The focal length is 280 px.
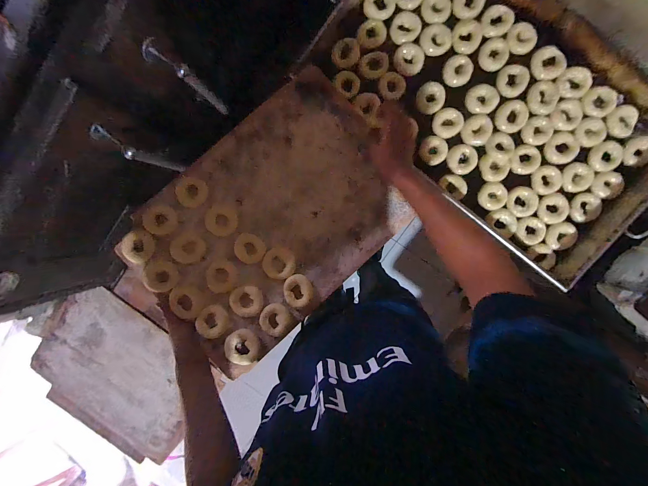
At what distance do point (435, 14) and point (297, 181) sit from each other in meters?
0.56

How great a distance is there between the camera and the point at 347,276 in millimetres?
635

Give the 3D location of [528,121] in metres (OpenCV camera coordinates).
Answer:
(0.528, -0.314, 0.718)

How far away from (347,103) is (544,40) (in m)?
0.51

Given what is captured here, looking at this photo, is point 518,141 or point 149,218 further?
point 518,141

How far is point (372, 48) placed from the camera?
0.73 metres

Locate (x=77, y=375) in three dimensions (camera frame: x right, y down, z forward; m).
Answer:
(-0.882, 0.473, 0.995)

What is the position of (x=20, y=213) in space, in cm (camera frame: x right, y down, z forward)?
(-57.4, -5.6, 52.6)

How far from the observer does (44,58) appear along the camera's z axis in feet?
1.43

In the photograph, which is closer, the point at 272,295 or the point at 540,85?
the point at 272,295

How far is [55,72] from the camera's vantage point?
0.46 metres

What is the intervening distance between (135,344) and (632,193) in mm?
1532

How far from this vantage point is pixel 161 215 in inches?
24.29

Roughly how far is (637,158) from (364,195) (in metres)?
0.70

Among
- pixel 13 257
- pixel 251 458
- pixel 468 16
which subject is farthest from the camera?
pixel 468 16

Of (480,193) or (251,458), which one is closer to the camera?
(251,458)

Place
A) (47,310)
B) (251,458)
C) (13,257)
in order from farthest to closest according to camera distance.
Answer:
(47,310) > (13,257) > (251,458)

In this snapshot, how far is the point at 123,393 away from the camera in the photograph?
3.273ft

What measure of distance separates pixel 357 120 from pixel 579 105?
56.7 centimetres

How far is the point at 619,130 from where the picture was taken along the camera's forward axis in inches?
27.21

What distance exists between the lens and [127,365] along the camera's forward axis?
3.297 ft

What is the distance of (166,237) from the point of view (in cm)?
61.8

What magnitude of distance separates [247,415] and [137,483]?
180.4 centimetres
